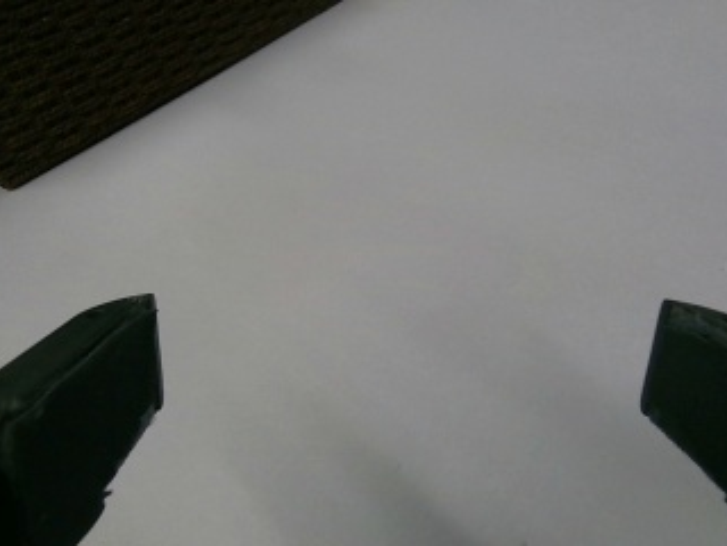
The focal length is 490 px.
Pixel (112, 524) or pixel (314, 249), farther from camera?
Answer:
pixel (314, 249)
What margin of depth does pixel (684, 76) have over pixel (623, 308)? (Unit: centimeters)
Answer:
about 9.5 cm
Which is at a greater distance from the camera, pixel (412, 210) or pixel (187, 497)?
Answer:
pixel (412, 210)
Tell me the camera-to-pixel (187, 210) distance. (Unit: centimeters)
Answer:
about 30.1 cm
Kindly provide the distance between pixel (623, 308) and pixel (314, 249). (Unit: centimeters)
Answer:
about 14.2 cm
